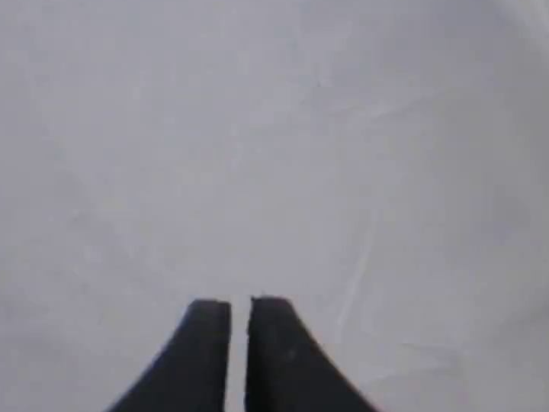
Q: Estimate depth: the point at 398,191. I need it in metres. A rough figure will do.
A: About 0.51 m
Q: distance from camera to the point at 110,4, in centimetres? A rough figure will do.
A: About 48 cm
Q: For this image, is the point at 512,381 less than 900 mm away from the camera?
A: Yes
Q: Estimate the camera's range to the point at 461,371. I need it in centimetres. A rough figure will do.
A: About 51 cm
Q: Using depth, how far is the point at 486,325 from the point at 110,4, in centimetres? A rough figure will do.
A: About 36 cm
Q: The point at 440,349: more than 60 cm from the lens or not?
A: No
